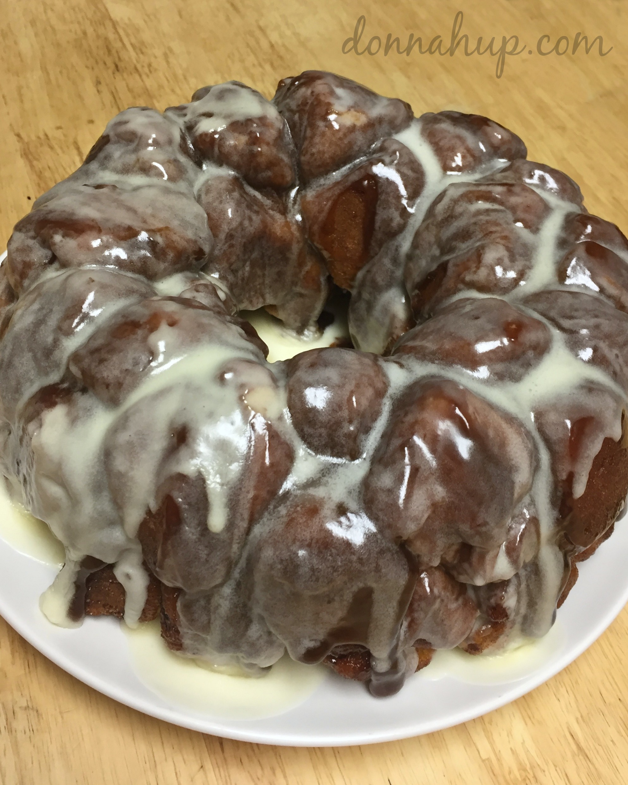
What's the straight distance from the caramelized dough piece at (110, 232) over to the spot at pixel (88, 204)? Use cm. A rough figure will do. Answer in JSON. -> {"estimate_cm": 2}
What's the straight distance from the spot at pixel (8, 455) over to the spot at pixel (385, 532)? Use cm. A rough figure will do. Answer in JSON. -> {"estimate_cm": 16}
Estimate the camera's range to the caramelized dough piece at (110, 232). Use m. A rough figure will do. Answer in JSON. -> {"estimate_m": 0.50}
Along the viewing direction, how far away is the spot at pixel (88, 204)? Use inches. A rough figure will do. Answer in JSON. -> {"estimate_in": 20}
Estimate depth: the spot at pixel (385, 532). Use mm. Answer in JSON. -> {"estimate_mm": 444}
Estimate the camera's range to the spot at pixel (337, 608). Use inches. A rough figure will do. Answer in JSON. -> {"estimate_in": 18}
